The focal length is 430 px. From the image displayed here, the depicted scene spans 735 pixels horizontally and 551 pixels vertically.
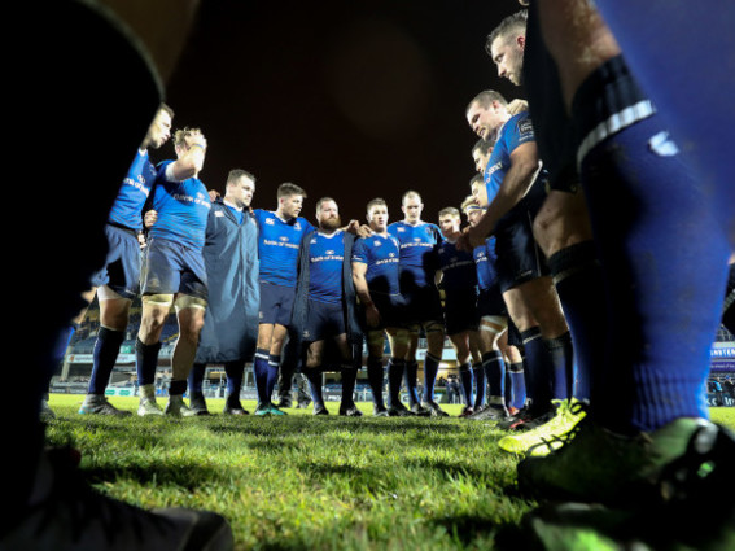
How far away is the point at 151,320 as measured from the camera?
13.7 ft

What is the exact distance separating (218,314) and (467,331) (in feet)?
11.2

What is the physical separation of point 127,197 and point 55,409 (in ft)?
9.55

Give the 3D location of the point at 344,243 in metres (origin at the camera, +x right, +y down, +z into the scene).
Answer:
(-0.36, -0.49, 6.51)

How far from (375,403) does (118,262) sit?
4.17 meters

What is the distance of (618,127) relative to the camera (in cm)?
88

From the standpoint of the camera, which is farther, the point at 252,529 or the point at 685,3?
the point at 252,529

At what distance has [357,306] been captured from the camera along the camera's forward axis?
20.7 ft

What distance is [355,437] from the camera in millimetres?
2443

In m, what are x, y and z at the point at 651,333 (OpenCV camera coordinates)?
(0.52, 0.11, 0.82)

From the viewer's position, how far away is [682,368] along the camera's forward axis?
2.65ft

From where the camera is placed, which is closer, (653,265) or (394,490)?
(653,265)

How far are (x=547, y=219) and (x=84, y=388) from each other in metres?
38.9

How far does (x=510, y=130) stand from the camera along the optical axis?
3.10 metres

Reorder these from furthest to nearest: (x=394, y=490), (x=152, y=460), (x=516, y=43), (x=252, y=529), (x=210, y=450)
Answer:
1. (x=516, y=43)
2. (x=210, y=450)
3. (x=152, y=460)
4. (x=394, y=490)
5. (x=252, y=529)

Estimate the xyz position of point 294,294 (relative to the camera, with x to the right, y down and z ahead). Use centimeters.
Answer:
(-104, 28, 609)

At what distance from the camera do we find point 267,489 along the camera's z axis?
1.11m

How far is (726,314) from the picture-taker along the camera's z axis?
173 cm

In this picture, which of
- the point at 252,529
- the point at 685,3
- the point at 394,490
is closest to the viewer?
the point at 685,3

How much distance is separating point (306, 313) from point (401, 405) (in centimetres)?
192

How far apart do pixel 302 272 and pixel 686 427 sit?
216 inches

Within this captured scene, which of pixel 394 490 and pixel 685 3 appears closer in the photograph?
pixel 685 3

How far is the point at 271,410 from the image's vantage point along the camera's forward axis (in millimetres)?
5348
